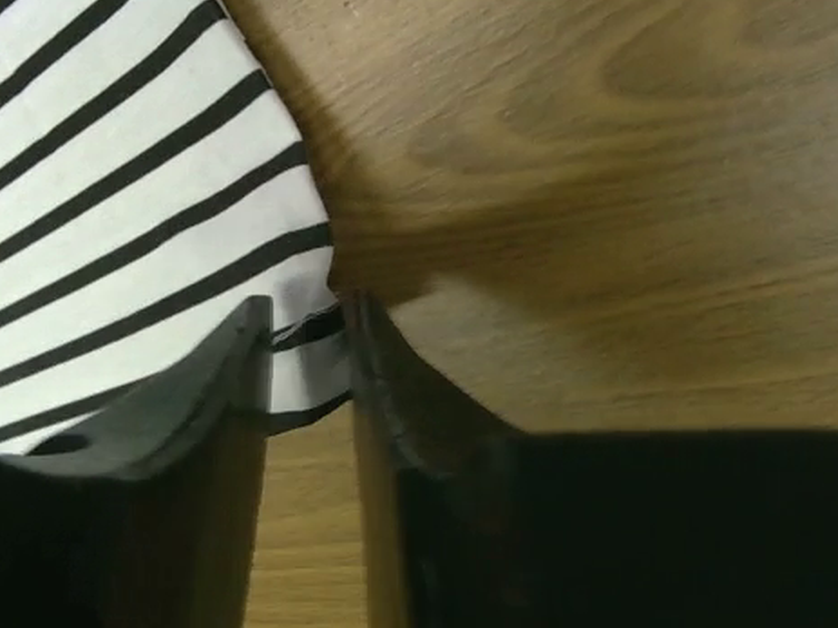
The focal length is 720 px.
| the striped cloth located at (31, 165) distance (gripper tips) | 4.1 inches |
